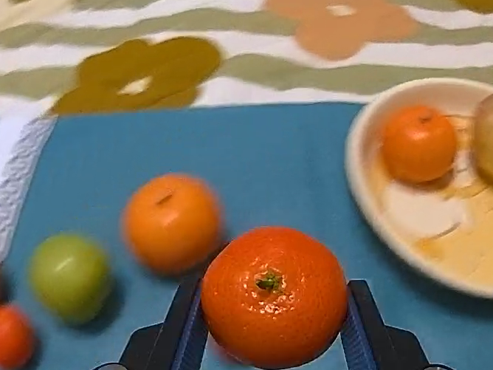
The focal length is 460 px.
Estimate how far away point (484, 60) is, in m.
0.728
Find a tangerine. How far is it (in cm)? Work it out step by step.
Pixel: (276, 288)
Opposite edges: (201, 298), (346, 298)
Apparent size = 346 - 201 = 145 px
True size ≈ 3.4 cm
Depth = focal length * true size / apparent size = 460 * 3.4 / 145 = 10.8 cm
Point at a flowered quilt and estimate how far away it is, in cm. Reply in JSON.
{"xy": [223, 11], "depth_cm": 80.7}
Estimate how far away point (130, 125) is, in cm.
36.7
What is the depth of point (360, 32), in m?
0.781
